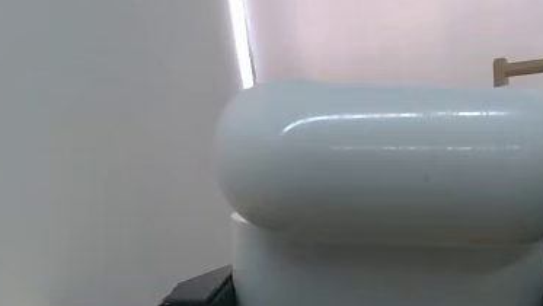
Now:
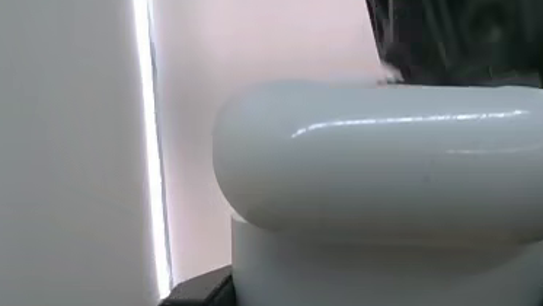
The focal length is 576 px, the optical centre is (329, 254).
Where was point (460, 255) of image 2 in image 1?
on the gripper
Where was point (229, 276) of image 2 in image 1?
on the gripper
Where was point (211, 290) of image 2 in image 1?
on the gripper
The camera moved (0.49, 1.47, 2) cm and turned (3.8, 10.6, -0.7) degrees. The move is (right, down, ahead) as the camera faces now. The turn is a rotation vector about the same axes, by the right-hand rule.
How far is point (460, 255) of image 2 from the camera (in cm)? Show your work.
In image 1: it moves with the camera, so can't triangulate
Depth by eye: about 8.2 cm
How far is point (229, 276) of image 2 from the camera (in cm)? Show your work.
In image 1: it moves with the camera, so can't triangulate
Depth by eye: about 9.8 cm
